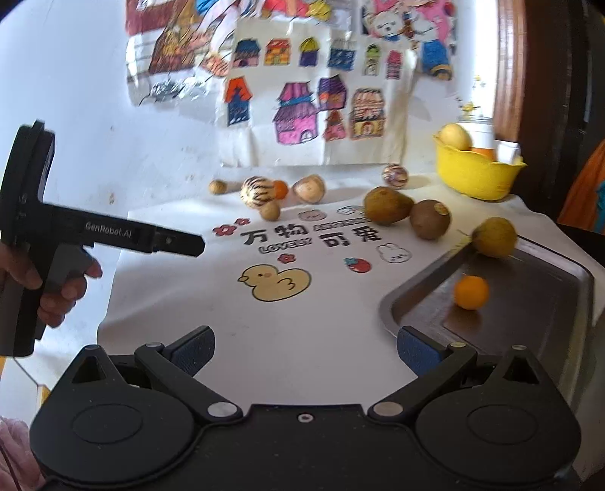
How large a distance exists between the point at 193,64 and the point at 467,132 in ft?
1.579

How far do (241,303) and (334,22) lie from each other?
18.35 inches

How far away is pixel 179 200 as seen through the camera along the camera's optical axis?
0.433 m

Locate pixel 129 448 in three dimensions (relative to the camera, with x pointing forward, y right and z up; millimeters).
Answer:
(37, -34, -36)

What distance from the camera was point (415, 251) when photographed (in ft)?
1.080

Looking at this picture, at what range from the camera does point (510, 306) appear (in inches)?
9.37

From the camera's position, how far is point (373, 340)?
21.9cm

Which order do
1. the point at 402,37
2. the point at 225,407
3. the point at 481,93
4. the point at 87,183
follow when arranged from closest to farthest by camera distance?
1. the point at 225,407
2. the point at 87,183
3. the point at 402,37
4. the point at 481,93

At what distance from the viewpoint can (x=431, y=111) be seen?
20.15 inches

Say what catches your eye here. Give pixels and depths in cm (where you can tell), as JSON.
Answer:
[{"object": "yellow bowl", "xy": [475, 176], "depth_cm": 43.7}, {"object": "small orange", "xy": [471, 292], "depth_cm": 22.8}, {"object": "steel tray", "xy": [548, 287]}, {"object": "yellow-green fruit", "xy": [494, 237], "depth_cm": 28.9}, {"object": "striped melon", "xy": [259, 192], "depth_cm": 38.0}]

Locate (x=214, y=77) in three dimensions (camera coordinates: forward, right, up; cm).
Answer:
(35.4, -14.1, 28.3)

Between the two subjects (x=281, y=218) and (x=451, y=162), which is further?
(x=451, y=162)

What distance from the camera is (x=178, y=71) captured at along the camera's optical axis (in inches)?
12.84

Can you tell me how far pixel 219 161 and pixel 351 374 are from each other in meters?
0.390

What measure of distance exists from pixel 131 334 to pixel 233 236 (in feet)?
0.586

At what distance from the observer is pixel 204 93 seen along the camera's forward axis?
14.32 inches

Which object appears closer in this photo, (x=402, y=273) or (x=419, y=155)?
(x=402, y=273)

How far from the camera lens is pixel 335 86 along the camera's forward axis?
0.418 meters
